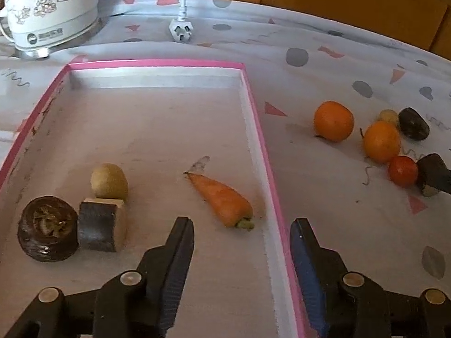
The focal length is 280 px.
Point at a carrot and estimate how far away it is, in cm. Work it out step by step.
Pixel: (231, 207)
Edge pixels: (211, 207), (232, 188)
Size in pixels = √((232 - 211)² + (207 - 188)²) = 28 px
Real size ≈ 1.8 cm
Depth = focal length · real size / size in pixels = 280 · 1.8 / 28 = 18.0 cm
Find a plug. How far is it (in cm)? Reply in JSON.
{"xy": [179, 29], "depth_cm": 35.6}
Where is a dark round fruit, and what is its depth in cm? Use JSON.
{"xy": [47, 226], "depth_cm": 13.2}
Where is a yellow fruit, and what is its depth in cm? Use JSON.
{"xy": [108, 181], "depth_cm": 16.5}
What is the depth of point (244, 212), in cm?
17.0
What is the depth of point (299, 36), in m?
0.415
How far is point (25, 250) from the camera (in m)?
0.125
